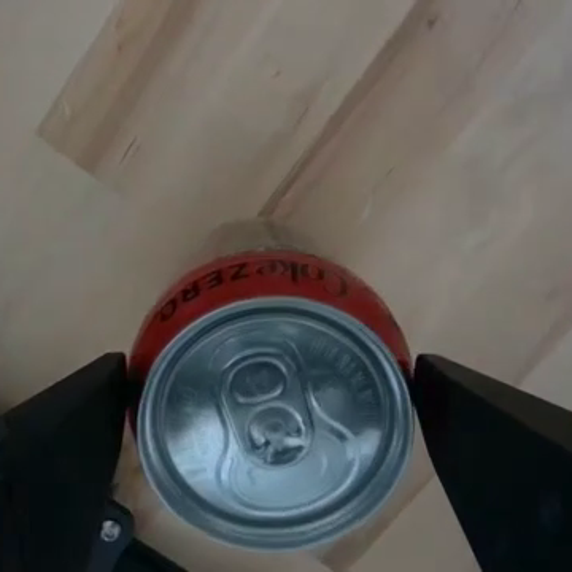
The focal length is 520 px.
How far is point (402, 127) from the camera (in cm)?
20.7
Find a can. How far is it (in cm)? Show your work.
Location: (272, 364)
Opposite edges: (147, 316), (396, 481)
Apparent size = √((396 - 147)² + (481 - 316)²) = 299 px
Physical size ≈ 6.1 cm
Depth = focal length × physical size / apparent size = 520 × 6.1 / 299 = 10.6 cm
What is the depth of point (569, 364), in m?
0.230
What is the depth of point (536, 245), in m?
0.217
